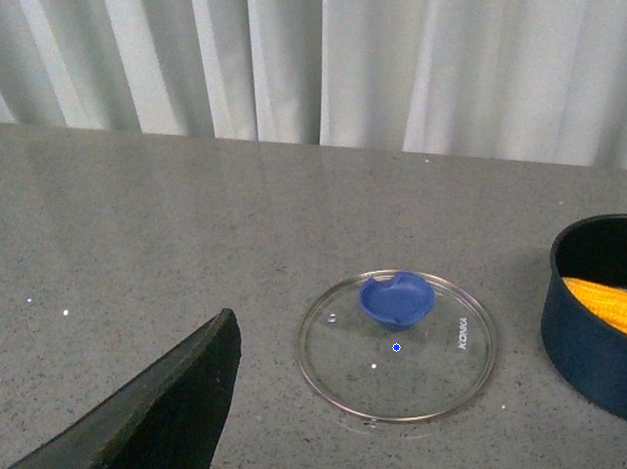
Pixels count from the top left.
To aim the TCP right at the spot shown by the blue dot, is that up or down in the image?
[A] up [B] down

[B]

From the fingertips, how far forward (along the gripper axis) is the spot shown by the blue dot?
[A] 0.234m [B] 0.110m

[A]

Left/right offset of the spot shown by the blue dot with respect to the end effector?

0.002m to the left

